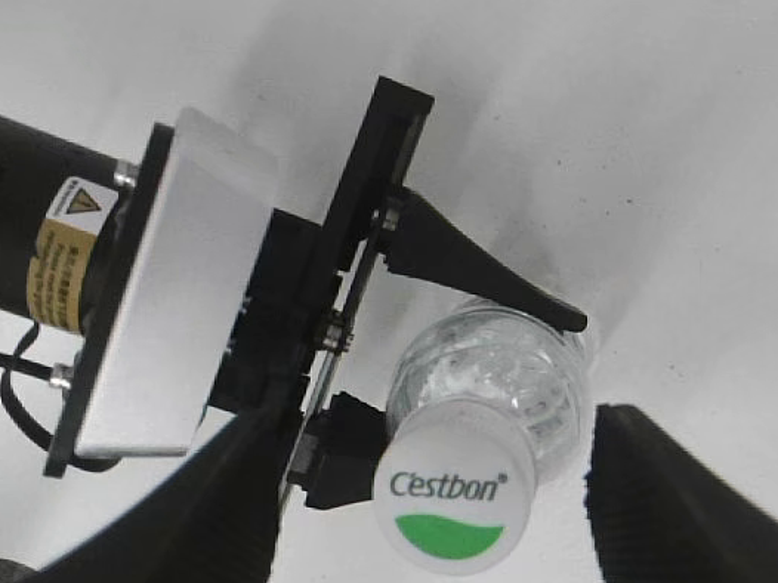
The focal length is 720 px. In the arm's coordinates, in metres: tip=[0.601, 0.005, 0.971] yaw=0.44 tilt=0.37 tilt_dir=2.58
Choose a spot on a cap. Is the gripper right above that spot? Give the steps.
Cap: at (454, 502)
Spot straight below the gripper: (450, 438)
Gap right in the image ≈ 0.001 m
Gap up in the image ≈ -0.012 m
Image right, in the arm's axes = (cos(yaw), sin(yaw)) = (cos(0.44), sin(0.44)) = (0.905, 0.426)
Image up, in the arm's axes = (-sin(yaw), cos(yaw)) = (-0.426, 0.905)
Move = gap right · image right + gap up · image up = 0.001 · (0.905, 0.426) + (-0.012) · (-0.426, 0.905) = (0.006, -0.010) m
New position = tip + move = (0.601, 0.005) + (0.006, -0.010) = (0.607, -0.005) m
Length of the move = √(0.006² + (-0.010)²) = 0.012 m
Lined up (within 0.02 m)? 0.012 < 0.02, so yes
